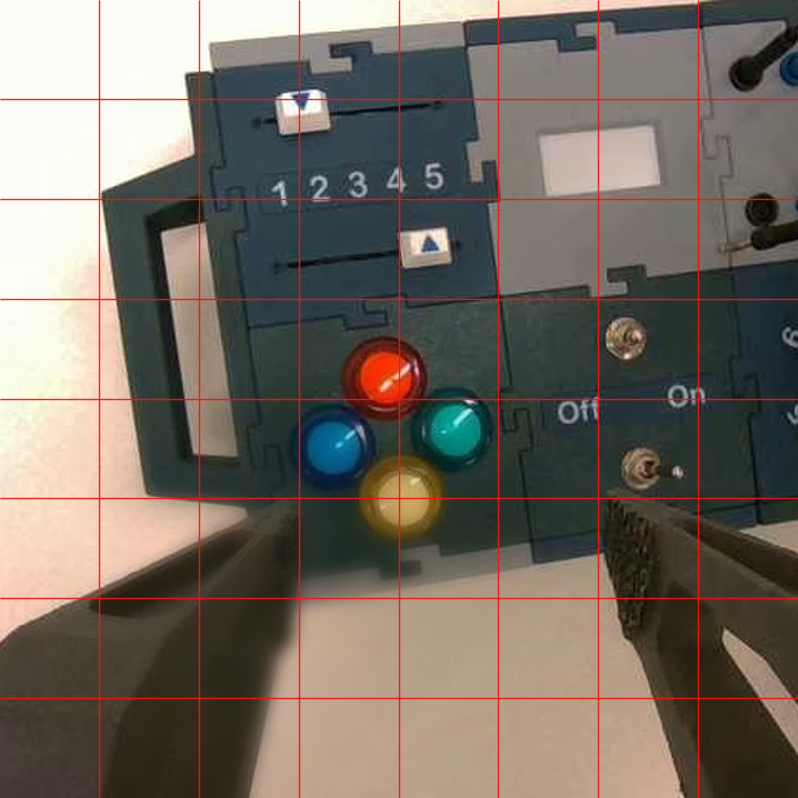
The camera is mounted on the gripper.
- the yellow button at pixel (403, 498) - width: 31 millimetres
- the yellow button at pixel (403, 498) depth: 267 millimetres
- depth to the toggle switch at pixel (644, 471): 294 millimetres
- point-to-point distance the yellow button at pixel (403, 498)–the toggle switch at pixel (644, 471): 102 millimetres
